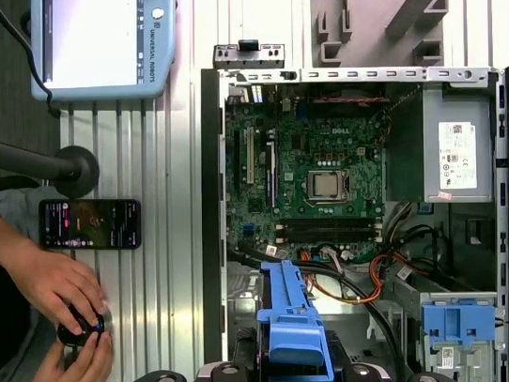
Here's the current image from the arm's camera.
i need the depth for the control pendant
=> 566 millimetres
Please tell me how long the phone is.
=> 164 millimetres
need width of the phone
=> 78 millimetres
